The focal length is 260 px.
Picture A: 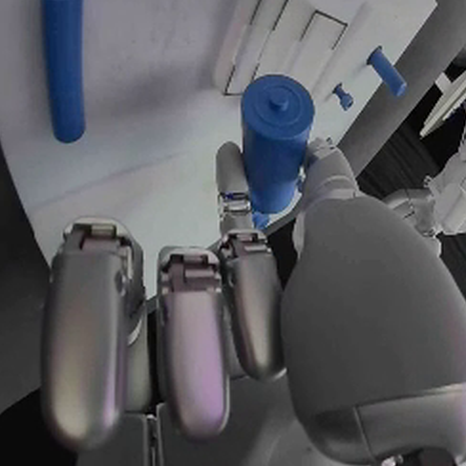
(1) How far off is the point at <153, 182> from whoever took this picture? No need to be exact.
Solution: 183mm
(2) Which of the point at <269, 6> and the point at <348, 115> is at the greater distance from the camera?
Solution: The point at <348, 115>
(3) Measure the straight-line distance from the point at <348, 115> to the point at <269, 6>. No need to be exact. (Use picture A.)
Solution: 241mm
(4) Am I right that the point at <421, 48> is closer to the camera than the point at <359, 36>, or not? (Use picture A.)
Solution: No
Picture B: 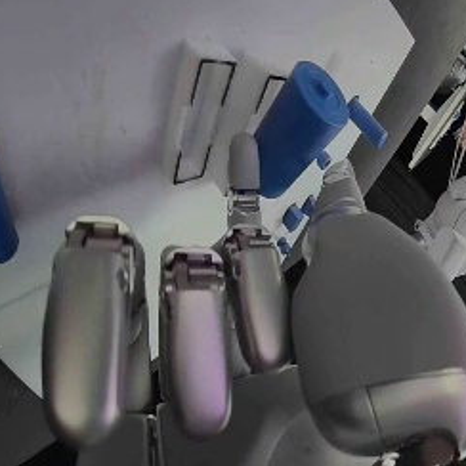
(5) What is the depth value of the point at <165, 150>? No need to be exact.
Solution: 130mm
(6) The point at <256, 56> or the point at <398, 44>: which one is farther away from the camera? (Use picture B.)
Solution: The point at <398, 44>
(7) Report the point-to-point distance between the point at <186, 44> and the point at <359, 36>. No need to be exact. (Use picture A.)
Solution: 156mm
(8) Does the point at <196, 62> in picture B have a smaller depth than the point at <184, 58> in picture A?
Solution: Yes
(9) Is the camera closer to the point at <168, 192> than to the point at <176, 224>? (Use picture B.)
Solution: Yes
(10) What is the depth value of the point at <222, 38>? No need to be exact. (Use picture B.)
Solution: 107mm
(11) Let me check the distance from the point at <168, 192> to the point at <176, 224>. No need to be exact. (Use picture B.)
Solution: 29mm
